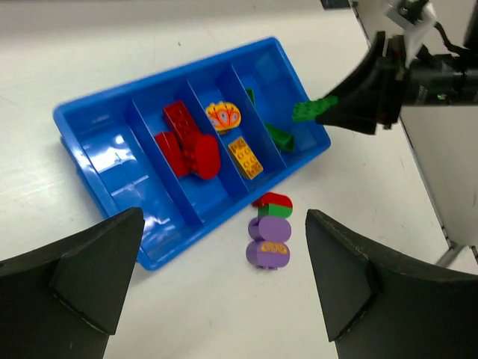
Does the TCP fall short of the small green brick at x=271, y=209 after 24 cm along its heading? (Y/N) N
From the jaws, how far left or right is the long green plastic brick at x=306, y=111? Around 10.8 cm right.
To center the gripper on the small green brick at x=271, y=209, go left or right? Hmm, right.
Euclidean distance, fingertips → the purple oval lego at x=271, y=228? I estimate 32.0 cm.
How far is the yellow brick at x=248, y=164 displaced sideways from the gripper fingers? Close to 2.7 cm right.
